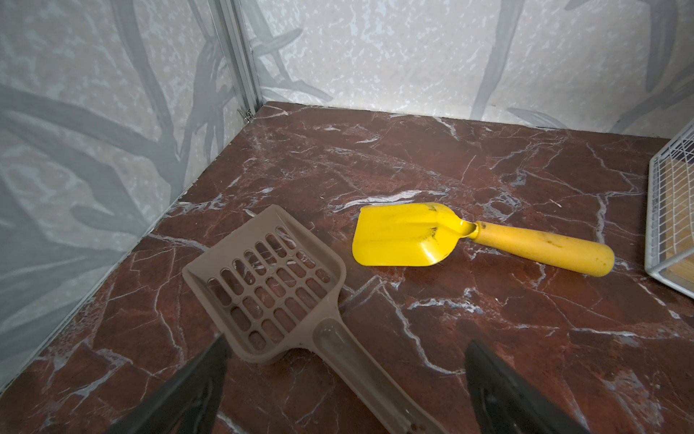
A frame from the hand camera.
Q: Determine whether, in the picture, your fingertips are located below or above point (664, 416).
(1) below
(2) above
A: 2
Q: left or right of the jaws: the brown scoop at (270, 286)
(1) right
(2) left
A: 2
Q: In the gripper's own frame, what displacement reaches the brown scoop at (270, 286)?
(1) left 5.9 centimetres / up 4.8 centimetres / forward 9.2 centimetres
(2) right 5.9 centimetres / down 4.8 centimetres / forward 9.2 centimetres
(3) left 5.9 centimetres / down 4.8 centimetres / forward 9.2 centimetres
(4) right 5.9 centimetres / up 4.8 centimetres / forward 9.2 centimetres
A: 3
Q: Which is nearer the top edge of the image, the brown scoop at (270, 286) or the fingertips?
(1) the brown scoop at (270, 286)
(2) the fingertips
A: 1
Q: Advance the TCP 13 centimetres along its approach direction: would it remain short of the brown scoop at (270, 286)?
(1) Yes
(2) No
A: 2
